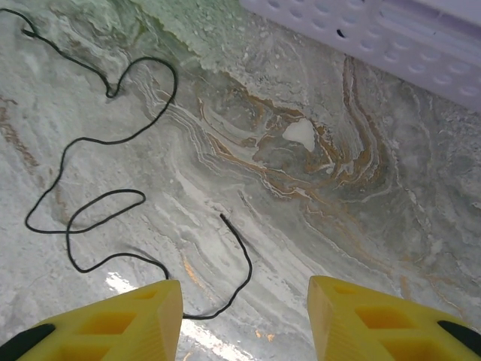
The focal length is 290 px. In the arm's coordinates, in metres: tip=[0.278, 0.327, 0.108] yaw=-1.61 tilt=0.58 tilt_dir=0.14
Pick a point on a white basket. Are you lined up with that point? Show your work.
White basket: at (425, 41)
Going straight down, the gripper lands at: (262, 256)
Error right in the image ≈ 0.080 m
Error up in the image ≈ 0.101 m
Image right, in the arm's axes = (cos(yaw), sin(yaw)) = (cos(-1.61), sin(-1.61)) = (-0.039, -0.999)
Image up, in the arm's axes = (-sin(yaw), cos(yaw)) = (0.999, -0.039)
Move = error right × image right + error up × image up = 0.080 × (-0.039, -0.999) + 0.101 × (0.999, -0.039) = (0.098, -0.084) m
New position = tip + move = (0.278, 0.327) + (0.098, -0.084) = (0.376, 0.243) m
Distance to move = √(0.098² + (-0.084)²) = 0.129 m
Lined up (within 0.02 m)? 0.129 ≥ 0.02, so no
